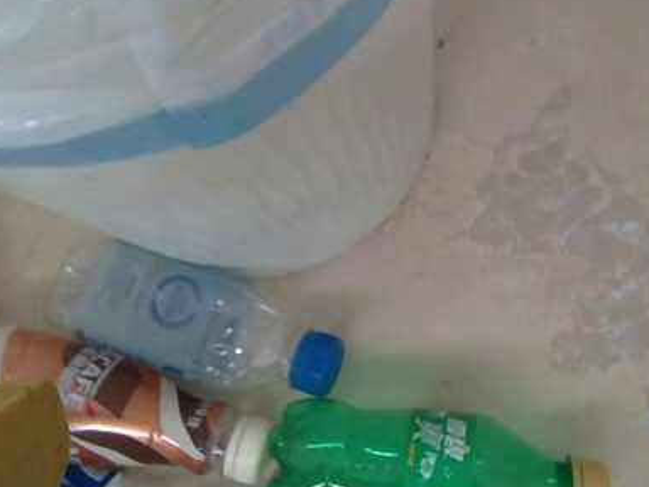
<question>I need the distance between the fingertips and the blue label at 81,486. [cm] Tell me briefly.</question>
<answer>About 30.8 cm straight-line.</answer>
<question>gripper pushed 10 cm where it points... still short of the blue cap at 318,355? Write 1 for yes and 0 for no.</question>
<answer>1</answer>
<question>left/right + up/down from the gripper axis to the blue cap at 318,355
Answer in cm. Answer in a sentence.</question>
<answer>The gripper should go 4.0 cm to the left and 16.4 cm down.</answer>
